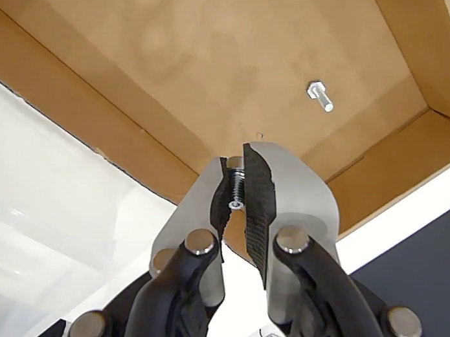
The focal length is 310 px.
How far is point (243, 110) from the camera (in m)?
0.262
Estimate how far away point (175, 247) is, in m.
0.090
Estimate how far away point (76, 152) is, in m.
0.263
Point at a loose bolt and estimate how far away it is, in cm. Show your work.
Position in the image: (321, 96)
Edges: (312, 80), (326, 112)
Size in the image = √((326 - 312)² + (112 - 80)²) = 35 px
Actual size ≈ 3.1 cm
Distance from the camera = focal length × actual size / size in the image = 310 × 3.1 / 35 = 27.5 cm
